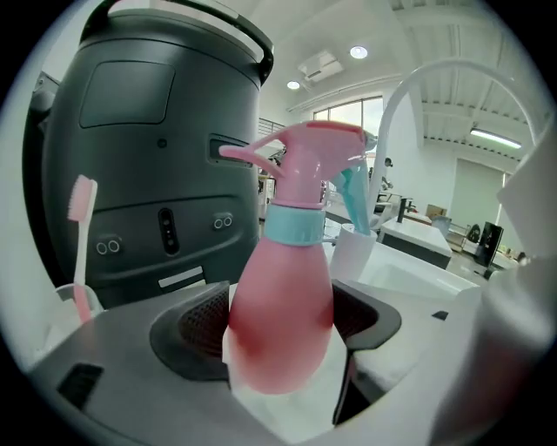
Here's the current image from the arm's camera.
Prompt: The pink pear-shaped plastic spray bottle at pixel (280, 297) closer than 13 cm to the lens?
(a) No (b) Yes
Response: (b)

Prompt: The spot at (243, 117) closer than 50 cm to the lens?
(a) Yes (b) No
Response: (a)

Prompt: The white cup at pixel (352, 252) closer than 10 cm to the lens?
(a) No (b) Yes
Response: (a)

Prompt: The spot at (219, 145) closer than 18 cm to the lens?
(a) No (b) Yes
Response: (a)

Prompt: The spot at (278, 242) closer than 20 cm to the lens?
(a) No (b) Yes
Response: (b)

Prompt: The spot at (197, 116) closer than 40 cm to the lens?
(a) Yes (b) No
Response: (a)

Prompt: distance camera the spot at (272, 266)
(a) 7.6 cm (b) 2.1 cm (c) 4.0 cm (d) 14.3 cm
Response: (a)

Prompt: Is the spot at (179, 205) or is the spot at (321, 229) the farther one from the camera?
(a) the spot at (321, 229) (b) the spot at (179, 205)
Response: (b)

